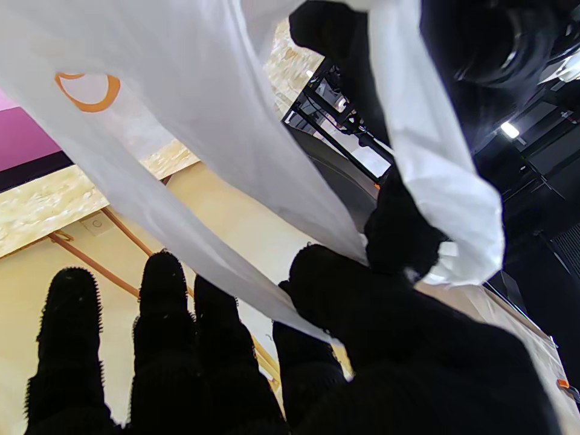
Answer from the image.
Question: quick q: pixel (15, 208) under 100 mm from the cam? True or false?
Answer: false

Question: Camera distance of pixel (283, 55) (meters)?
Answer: 0.638 m

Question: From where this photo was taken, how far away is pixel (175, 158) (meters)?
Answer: 0.598 m

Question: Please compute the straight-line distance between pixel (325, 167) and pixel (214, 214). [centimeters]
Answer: 43.0 cm

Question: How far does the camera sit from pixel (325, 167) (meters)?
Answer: 0.975 m

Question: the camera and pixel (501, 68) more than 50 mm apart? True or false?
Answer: true

